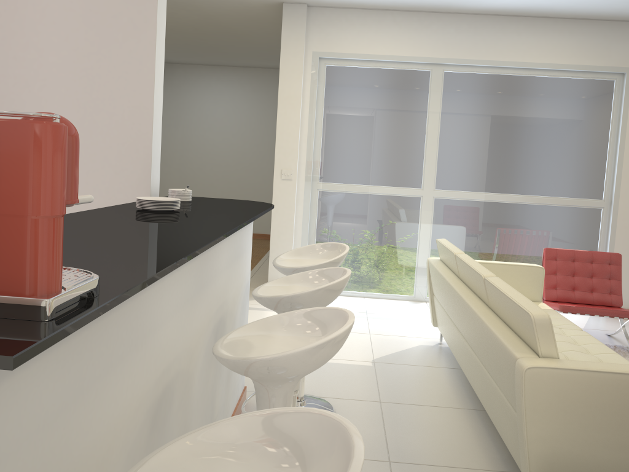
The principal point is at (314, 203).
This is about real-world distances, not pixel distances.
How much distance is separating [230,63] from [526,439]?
877 centimetres

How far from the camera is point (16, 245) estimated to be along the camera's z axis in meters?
0.85

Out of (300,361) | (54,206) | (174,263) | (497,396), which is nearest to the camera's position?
(54,206)

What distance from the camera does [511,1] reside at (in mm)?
5374

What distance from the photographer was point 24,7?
10.6 ft

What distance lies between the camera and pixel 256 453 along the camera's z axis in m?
1.09

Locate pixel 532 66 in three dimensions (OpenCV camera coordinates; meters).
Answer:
(2.34, -1.48, 5.86)

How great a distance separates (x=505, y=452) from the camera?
2.93 m

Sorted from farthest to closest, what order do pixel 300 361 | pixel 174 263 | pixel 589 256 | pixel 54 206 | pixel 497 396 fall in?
pixel 589 256 > pixel 497 396 > pixel 300 361 > pixel 174 263 > pixel 54 206

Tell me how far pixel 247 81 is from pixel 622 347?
7.50m

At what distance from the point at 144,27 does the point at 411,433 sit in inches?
110

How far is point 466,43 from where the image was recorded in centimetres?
588

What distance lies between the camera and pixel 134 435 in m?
1.48

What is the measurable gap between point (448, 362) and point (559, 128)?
3.14 m

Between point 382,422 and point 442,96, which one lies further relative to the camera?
point 442,96

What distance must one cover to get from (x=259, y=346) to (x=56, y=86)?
234cm

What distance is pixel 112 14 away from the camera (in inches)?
126

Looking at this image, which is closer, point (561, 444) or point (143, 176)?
point (561, 444)

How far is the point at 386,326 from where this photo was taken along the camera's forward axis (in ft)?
16.8

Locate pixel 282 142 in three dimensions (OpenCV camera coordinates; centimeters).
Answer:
(-35, -67, 597)

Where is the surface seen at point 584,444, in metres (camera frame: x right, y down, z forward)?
(1.07, 0.96, 2.16)

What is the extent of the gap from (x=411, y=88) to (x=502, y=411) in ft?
13.4

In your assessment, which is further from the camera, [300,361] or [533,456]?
[533,456]
